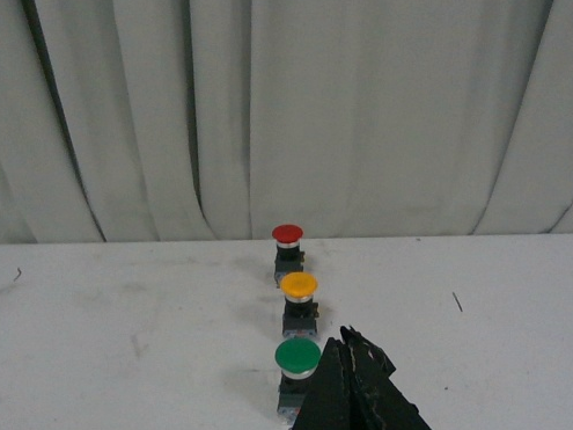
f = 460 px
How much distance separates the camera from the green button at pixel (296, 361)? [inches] 14.6 in
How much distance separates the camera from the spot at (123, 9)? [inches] 20.3 in
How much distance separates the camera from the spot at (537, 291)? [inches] 22.1 in
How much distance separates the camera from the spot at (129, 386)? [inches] 17.6 in
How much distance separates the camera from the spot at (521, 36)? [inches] 21.8 in
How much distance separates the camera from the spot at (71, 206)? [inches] 26.4 in
